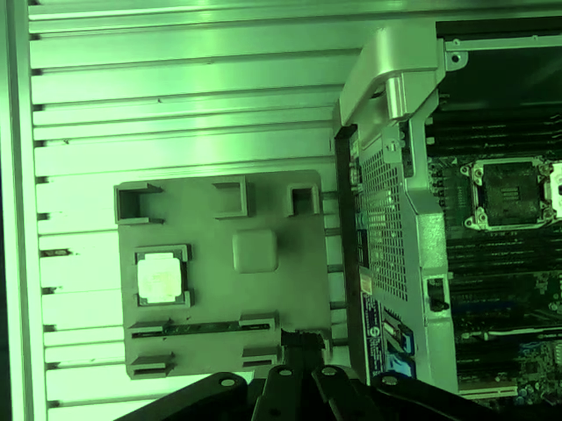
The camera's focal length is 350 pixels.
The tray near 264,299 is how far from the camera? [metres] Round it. 0.37 m from the camera.
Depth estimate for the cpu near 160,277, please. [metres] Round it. Depth: 0.35 m.
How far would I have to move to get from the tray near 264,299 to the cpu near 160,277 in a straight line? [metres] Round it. 0.11 m or so.
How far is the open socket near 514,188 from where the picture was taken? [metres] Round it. I'd estimate 0.36 m.
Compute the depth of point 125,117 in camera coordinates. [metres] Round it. Around 0.38 m.
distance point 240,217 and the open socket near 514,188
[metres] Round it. The distance is about 0.29 m.
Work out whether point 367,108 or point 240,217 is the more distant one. I'd go with point 240,217.
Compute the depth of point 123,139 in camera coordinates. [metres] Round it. Estimated at 0.38 m.
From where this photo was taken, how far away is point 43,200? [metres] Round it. 0.37 m from the camera.
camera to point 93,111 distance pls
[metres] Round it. 0.38 m from the camera.
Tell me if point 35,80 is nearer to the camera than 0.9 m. Yes.
